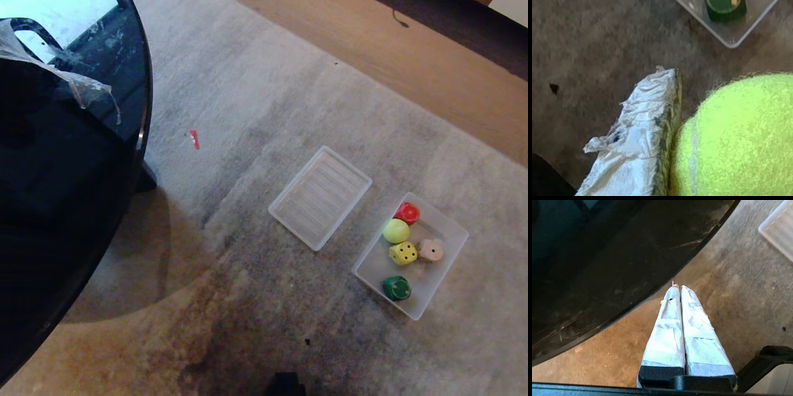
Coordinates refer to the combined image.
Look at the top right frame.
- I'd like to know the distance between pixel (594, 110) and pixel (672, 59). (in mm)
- 131mm.
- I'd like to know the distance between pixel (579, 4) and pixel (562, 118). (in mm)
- 161mm.
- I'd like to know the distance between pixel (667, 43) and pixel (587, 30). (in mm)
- 113mm.
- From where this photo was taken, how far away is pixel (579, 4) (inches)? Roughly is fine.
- 25in.
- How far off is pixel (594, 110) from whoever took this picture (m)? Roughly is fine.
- 0.62m.
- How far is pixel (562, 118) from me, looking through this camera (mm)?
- 633mm.
